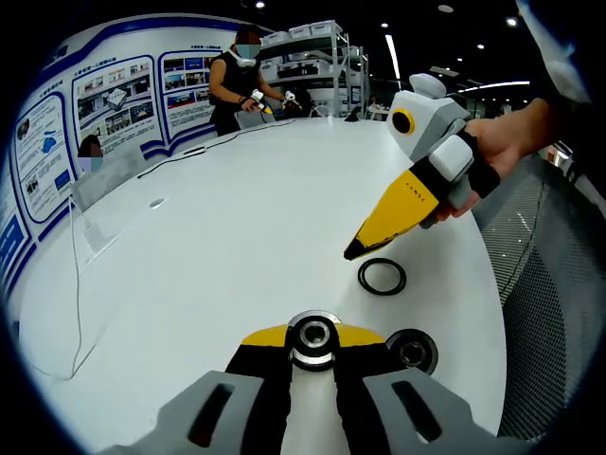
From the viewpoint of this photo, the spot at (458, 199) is 11 cm away.
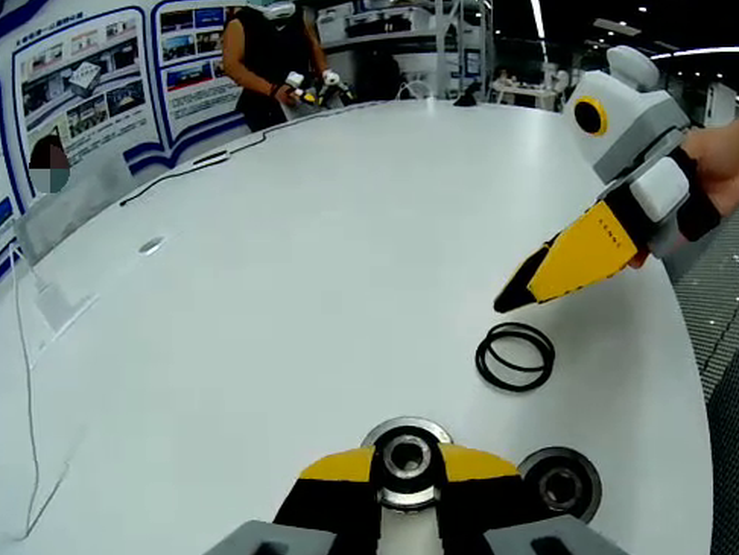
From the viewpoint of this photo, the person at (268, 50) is 113 cm away.
